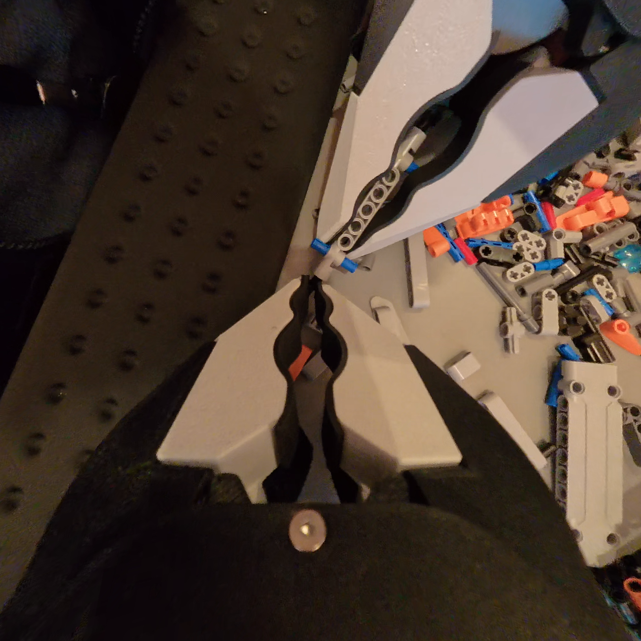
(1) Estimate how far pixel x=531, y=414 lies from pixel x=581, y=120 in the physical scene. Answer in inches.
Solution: 5.0 inches
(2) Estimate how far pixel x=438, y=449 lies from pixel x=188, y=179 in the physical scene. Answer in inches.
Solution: 6.1 inches
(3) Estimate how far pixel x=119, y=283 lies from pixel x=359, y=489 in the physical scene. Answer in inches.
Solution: 5.7 inches
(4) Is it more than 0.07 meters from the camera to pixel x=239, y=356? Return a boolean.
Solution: true
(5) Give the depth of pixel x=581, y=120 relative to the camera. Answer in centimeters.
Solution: 10.1 centimeters
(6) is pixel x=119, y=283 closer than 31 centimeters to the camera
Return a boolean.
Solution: true
